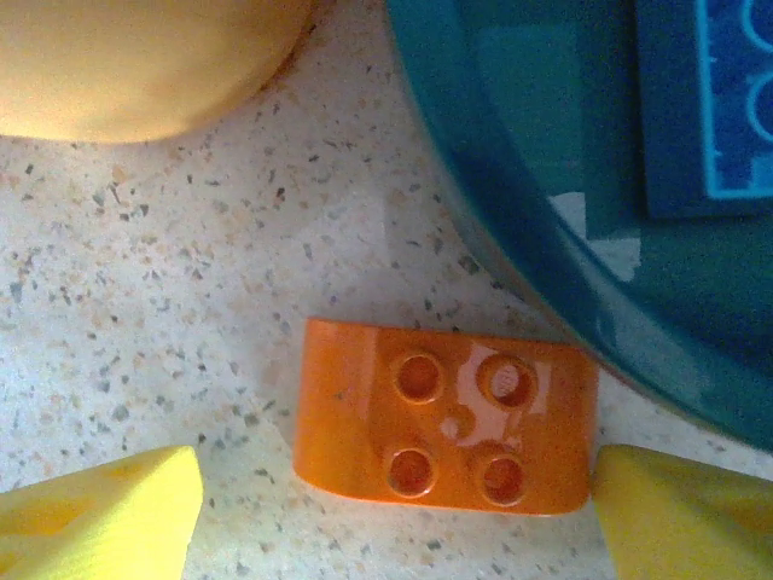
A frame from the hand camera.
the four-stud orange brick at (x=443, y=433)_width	30 millimeters
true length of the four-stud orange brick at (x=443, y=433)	59 millimeters
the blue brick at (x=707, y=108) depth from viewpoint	79 millimeters
